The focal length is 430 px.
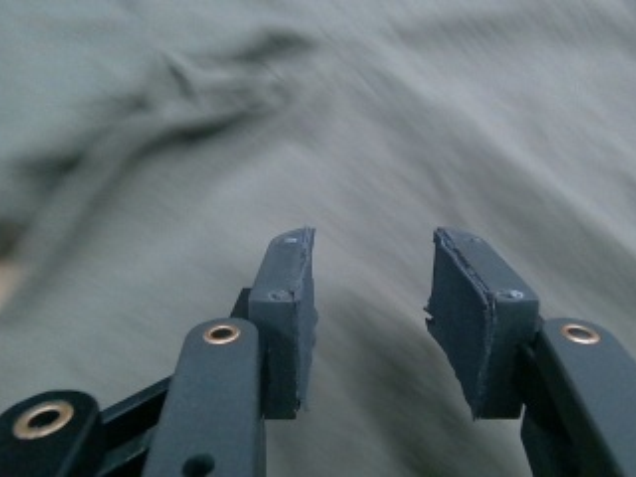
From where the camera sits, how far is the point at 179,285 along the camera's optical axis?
0.150m

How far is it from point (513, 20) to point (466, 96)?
0.189 feet

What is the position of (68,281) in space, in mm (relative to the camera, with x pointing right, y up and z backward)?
(-86, -15, -154)

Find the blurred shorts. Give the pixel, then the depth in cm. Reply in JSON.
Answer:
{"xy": [416, 120], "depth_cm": 18.2}

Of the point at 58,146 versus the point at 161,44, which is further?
the point at 161,44

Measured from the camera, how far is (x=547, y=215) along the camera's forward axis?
0.154m

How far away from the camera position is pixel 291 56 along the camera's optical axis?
20.8 centimetres

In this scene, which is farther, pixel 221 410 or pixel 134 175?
pixel 134 175

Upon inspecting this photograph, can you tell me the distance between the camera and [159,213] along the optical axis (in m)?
0.168

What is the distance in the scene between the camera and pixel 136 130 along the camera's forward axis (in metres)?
0.186

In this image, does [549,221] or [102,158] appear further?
[102,158]

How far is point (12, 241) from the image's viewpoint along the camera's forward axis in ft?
0.536

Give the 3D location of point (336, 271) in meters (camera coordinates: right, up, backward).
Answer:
(0.007, -0.011, -0.150)

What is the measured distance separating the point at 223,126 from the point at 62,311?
0.095 m

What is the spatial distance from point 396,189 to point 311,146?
0.042m

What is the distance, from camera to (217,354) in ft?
0.214

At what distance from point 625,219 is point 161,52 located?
0.709ft

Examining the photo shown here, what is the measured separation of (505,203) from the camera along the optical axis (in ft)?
0.522
